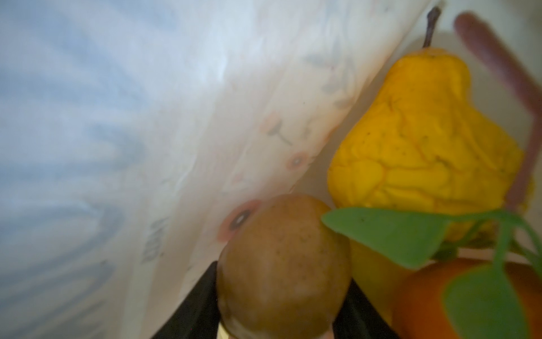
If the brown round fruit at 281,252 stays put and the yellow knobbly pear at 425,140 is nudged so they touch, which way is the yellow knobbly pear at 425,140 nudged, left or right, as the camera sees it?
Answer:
left
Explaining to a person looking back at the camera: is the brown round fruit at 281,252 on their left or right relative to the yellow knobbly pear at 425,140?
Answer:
right
